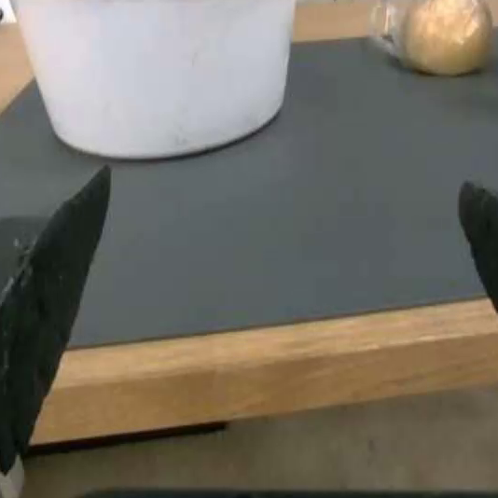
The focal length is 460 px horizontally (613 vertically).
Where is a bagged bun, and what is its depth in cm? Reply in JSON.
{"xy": [449, 24], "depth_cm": 39.2}
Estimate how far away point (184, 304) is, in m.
0.198
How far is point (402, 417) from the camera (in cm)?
114.7
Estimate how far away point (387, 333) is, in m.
0.182
